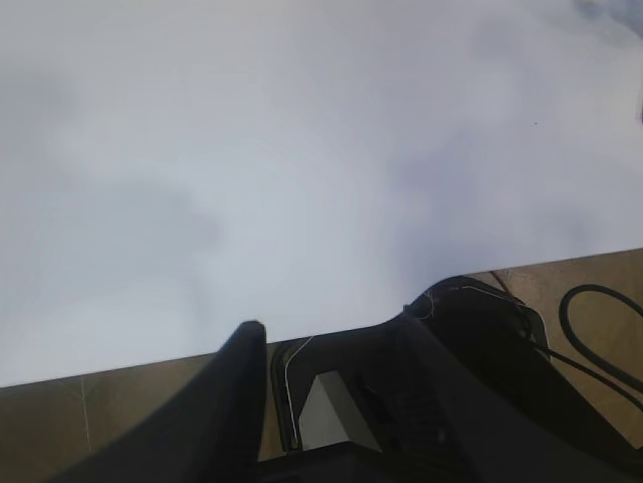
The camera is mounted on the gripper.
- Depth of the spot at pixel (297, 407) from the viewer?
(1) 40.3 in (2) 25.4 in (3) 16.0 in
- 1
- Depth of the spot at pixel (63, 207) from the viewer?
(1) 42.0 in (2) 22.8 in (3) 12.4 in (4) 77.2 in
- 3
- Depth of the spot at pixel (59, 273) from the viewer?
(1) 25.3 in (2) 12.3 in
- 2
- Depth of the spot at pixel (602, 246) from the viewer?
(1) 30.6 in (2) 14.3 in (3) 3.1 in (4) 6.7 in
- 2
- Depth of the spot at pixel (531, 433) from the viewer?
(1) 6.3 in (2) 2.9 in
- 2
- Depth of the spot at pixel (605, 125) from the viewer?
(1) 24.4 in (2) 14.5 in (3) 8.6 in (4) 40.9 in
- 2
